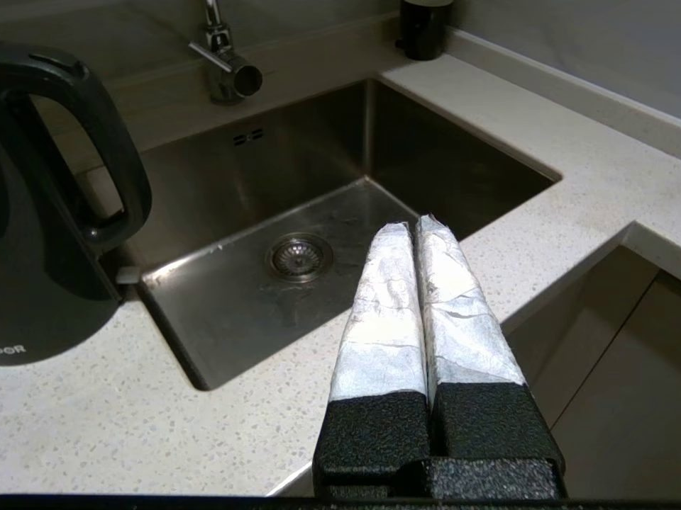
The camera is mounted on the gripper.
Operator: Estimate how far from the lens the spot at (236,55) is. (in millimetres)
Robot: Approximately 665 mm
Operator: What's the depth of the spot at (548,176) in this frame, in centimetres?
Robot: Approximately 59.4 cm
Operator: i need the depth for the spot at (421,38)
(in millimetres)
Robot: Approximately 788 mm
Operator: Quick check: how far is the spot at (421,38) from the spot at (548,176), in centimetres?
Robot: Approximately 35.7 cm
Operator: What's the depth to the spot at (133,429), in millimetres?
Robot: Approximately 354 mm
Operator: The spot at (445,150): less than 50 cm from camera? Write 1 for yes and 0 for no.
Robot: 0
